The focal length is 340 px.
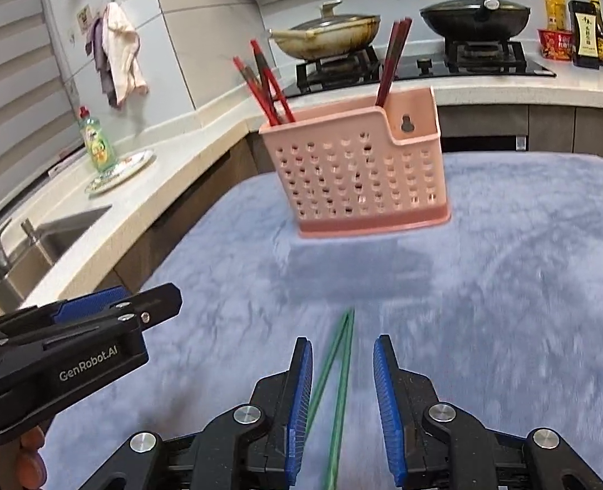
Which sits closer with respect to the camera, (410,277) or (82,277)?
(410,277)

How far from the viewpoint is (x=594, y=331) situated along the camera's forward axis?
0.19 m

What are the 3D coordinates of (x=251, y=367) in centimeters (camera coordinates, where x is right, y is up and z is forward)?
(-4.6, -10.8, 29.2)

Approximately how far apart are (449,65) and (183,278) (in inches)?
33.09

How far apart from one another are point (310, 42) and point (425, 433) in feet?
3.10

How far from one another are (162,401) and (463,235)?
351 millimetres

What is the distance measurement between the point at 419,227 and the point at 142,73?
88.9 cm

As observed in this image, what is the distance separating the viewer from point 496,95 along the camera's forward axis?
59.7 centimetres

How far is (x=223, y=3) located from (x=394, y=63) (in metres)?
0.98

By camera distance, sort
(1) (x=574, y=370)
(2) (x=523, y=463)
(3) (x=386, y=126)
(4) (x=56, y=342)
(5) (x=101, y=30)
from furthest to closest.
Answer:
(5) (x=101, y=30)
(3) (x=386, y=126)
(1) (x=574, y=370)
(4) (x=56, y=342)
(2) (x=523, y=463)

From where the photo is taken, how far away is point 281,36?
686 mm

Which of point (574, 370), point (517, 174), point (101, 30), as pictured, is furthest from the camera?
point (101, 30)

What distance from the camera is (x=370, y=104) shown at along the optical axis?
356mm

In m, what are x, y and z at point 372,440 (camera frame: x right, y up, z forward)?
(0.046, -0.133, 0.204)

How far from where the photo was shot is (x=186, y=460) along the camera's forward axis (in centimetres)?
6.8

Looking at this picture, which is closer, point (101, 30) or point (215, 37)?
point (101, 30)

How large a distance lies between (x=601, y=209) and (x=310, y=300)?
36.0 centimetres

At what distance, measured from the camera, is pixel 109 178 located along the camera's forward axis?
30.70 inches

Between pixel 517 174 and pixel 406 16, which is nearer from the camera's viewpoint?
pixel 517 174

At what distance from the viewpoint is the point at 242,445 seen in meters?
0.07

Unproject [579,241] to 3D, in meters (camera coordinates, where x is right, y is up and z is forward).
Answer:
(0.284, 0.008, 0.270)

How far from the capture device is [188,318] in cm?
37.4

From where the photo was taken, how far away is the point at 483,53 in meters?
0.77
